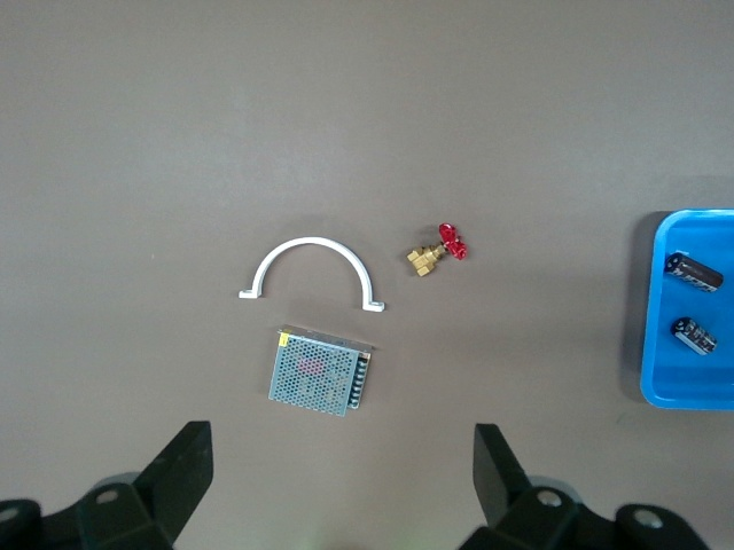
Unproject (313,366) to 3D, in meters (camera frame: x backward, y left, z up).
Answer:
(-0.609, 0.078, -0.118)

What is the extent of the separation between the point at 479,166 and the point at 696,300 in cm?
34.0

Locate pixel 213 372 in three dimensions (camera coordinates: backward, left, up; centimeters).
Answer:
(-65.8, 23.3, -13.8)

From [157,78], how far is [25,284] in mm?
364

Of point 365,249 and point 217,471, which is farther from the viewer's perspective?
point 217,471

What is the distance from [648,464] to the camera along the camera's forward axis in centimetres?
63.2

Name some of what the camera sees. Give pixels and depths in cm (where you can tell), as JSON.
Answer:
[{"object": "red-handled brass valve", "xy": [438, 252], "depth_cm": 58.3}, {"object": "white curved clamp", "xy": [313, 241], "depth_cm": 59.5}, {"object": "metal mesh power supply", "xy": [319, 375]}]

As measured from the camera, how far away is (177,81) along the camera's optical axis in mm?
598

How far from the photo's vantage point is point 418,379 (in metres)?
0.637

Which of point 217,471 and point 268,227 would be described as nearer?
point 268,227

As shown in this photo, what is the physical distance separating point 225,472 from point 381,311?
0.353 metres

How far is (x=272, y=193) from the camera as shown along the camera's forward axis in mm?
611

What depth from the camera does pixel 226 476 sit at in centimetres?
68.2

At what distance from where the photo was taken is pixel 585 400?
62.4cm

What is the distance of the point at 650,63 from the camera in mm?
552

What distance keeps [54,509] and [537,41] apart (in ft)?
3.268

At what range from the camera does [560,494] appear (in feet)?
0.348

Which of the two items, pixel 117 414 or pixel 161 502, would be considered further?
pixel 117 414
